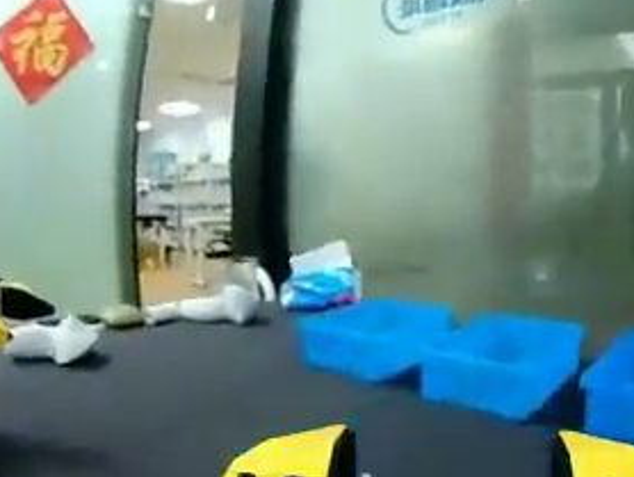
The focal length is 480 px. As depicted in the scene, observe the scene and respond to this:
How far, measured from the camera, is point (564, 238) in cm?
59.8

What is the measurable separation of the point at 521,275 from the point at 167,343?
510 millimetres

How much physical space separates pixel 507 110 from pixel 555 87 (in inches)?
3.22

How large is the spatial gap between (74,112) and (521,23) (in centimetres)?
158.2

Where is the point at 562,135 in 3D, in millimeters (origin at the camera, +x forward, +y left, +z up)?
(588, -331, 141)

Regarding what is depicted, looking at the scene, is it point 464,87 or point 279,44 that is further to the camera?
point 279,44

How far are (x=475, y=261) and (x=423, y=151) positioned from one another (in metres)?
0.201

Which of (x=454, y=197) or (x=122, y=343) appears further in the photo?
(x=454, y=197)

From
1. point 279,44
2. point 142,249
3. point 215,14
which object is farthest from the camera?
point 142,249

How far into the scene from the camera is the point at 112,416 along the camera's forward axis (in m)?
0.396

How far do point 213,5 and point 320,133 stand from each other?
0.808 metres

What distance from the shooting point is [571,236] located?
0.589m

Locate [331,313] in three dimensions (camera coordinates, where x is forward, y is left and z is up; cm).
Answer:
(58.6, -1.6, -9.1)

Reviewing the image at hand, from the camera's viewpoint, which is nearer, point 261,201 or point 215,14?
point 261,201

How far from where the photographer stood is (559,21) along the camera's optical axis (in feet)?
1.878

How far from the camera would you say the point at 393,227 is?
0.828 m

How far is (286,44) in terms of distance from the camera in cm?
102.2

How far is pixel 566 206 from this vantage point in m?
0.592

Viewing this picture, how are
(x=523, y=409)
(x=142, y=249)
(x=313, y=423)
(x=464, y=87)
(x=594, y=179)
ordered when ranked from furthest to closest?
(x=142, y=249) → (x=464, y=87) → (x=594, y=179) → (x=313, y=423) → (x=523, y=409)

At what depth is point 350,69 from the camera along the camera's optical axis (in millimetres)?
886

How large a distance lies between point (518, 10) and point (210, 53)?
3.533ft

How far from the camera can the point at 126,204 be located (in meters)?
1.768

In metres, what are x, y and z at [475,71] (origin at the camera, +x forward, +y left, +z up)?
(0.684, -0.236, 0.258)
